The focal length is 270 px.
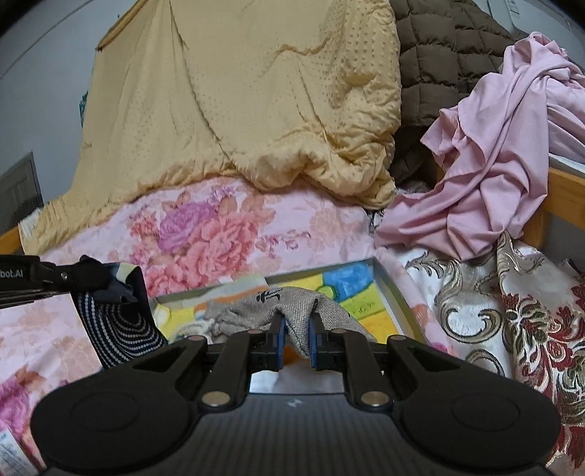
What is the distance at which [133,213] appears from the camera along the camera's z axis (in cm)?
56.3

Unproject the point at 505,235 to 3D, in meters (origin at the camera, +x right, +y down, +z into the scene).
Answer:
(0.247, -0.022, 0.249)

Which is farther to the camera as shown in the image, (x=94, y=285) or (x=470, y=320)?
(x=470, y=320)

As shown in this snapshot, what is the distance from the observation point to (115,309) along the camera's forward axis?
16.0 cm

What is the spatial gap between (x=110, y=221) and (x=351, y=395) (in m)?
0.699

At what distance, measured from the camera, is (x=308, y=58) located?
66.4 cm

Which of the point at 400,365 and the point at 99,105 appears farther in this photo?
the point at 99,105

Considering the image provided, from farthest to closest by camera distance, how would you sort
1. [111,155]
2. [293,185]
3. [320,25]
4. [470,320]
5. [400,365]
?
[111,155], [320,25], [293,185], [470,320], [400,365]

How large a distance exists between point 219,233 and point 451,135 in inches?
18.27

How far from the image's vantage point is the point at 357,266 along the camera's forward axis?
1.222ft

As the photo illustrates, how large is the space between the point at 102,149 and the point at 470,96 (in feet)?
3.579

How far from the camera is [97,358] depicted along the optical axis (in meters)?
0.301

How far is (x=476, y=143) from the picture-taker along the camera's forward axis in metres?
0.270

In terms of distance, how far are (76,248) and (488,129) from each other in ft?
2.687

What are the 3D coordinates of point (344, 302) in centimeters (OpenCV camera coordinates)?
(6.1, 6.1, 33.9)

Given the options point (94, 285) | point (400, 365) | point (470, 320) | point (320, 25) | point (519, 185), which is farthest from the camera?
point (320, 25)

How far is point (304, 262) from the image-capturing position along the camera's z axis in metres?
0.449

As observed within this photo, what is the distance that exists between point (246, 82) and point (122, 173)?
1.460 feet

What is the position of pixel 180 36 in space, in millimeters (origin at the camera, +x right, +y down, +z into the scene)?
(-412, -774, 663)

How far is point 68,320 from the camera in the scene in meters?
0.338

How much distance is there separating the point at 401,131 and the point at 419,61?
168mm

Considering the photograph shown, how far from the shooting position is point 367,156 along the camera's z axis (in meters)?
0.491
